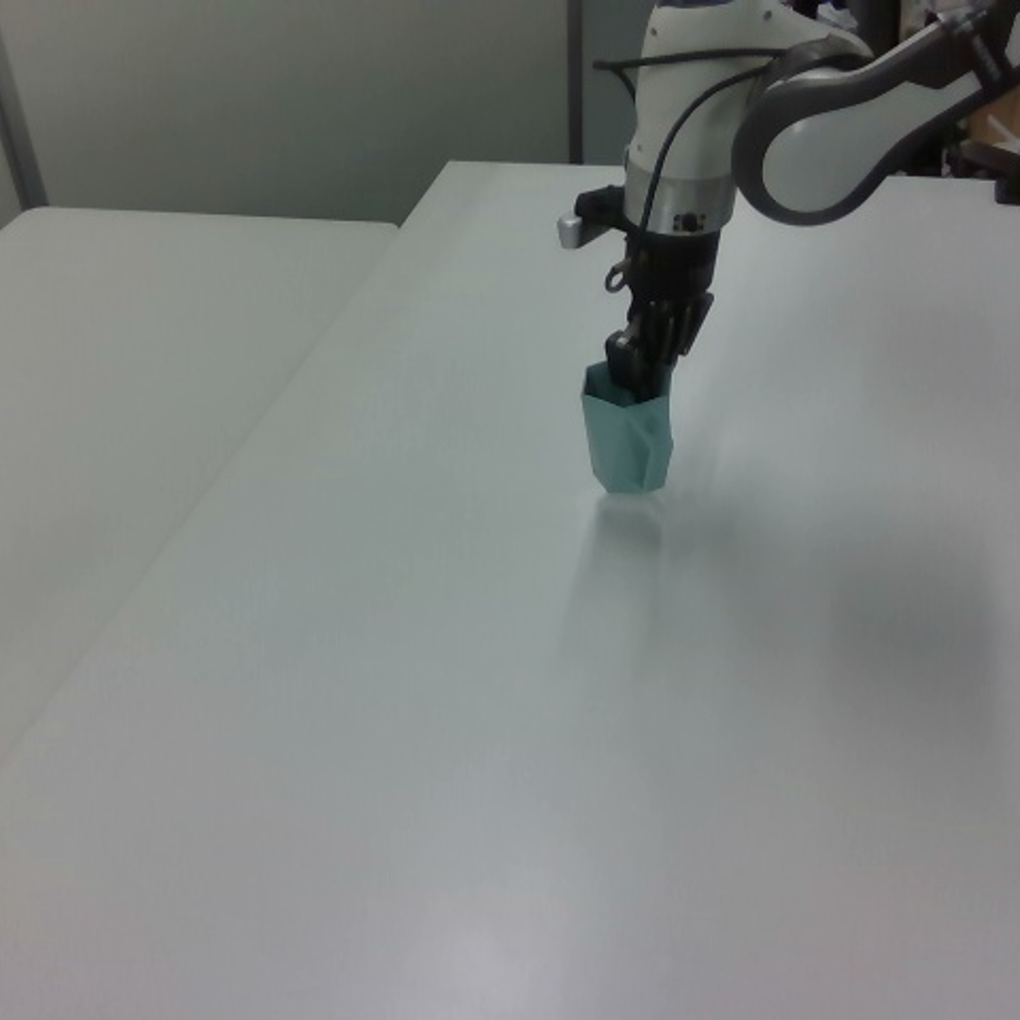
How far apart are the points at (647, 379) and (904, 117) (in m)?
0.340
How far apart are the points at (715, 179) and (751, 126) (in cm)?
10.4
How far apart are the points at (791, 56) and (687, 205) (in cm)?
12.9
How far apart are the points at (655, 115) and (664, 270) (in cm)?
13.0
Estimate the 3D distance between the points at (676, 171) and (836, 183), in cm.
14.4
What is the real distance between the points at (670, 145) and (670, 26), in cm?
8.7
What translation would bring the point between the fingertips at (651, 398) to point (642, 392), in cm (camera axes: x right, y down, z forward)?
-1.1, -0.4, -1.7
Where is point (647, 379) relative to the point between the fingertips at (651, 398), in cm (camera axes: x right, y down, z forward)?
-1.0, -1.4, -3.1
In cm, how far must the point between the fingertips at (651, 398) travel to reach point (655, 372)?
4.3
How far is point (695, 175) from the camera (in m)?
0.988
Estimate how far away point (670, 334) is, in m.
1.105
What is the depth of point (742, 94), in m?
0.957
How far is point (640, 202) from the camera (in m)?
1.022
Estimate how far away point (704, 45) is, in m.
0.928
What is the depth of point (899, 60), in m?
0.838
